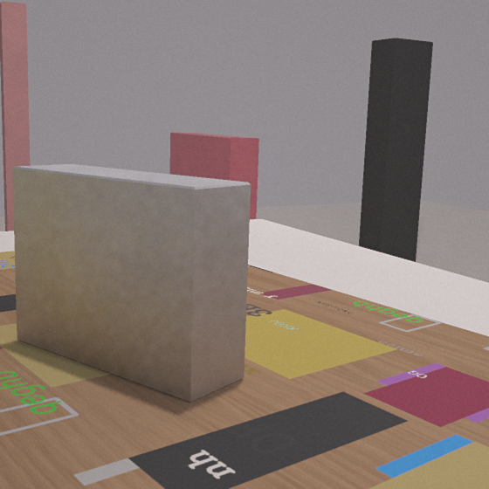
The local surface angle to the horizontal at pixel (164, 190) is 89°.
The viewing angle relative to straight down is 80°.
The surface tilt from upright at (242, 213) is 0°.
